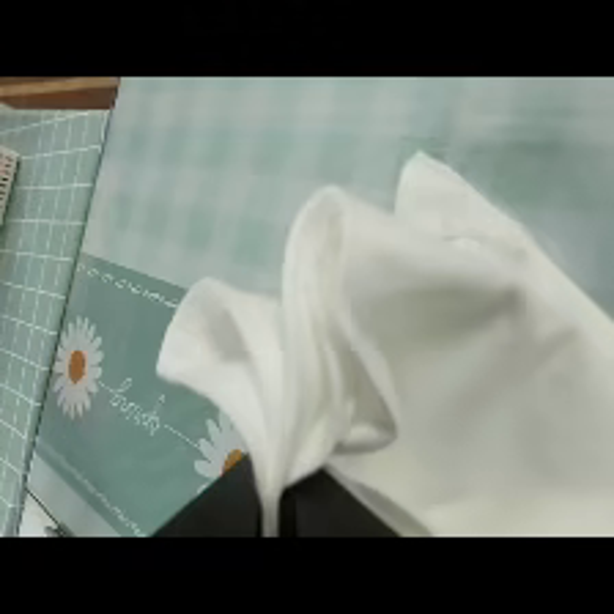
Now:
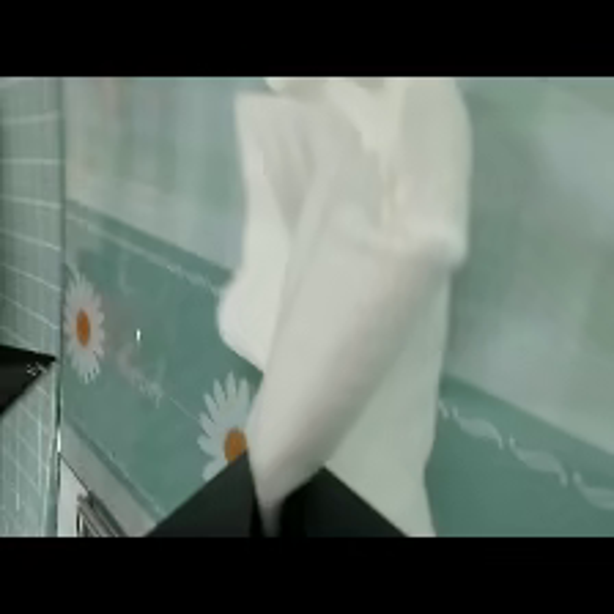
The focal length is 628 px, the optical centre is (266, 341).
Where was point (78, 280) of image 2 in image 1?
[78, 323]
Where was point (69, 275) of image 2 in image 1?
[70, 318]
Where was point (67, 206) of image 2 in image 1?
[80, 258]
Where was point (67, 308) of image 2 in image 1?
[61, 348]
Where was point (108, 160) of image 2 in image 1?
[132, 216]
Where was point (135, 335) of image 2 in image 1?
[138, 371]
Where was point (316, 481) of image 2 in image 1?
on the gripper
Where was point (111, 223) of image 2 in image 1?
[126, 270]
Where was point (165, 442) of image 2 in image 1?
[157, 469]
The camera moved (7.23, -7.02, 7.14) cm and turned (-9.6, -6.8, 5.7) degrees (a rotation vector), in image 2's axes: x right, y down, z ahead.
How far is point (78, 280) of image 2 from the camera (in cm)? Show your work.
Same point in image 1: (78, 323)
Lens distortion: small
With the camera's turn undone = (78, 323) rotated by (9.6, 6.8, -5.7) degrees = (148, 233)
Shift in x = 148 - 78 = 70 px
Pixels from centre = 148 - 266 = -118 px
Depth = (focal length × move right - pixels from centre × move ahead) / shift = (628 × 7.23 - (-118) × 7.14) / 70 = (4540.44 - (-842.52)) / 70 = 5382.96 / 70 = 76.9 cm
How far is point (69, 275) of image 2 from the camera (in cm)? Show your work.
Same point in image 1: (70, 318)
Lens distortion: small
With the camera's turn undone = (70, 318) rotated by (9.6, 6.8, -5.7) degrees = (140, 229)
Shift in x = 140 - 69 = 71 px
Pixels from centre = 140 - 266 = -126 px
Depth = (focal length × move right - pixels from centre × move ahead) / shift = (628 × 7.23 - (-126) × 7.14) / 71 = (4540.44 - (-899.64)) / 71 = 5440.08 / 71 = 76.6 cm
